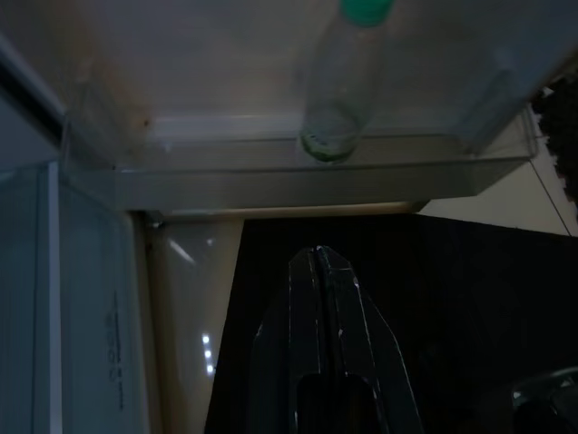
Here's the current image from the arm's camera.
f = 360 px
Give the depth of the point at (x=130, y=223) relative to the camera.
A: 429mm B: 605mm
B
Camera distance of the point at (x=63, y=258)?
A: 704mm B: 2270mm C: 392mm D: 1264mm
C
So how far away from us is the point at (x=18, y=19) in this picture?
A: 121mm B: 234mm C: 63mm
B
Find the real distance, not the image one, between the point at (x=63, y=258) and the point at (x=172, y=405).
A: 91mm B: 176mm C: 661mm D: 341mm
D
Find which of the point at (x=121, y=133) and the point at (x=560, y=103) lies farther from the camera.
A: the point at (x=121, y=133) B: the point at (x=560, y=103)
B
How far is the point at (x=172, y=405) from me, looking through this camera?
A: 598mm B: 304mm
A
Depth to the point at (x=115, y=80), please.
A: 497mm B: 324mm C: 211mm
B
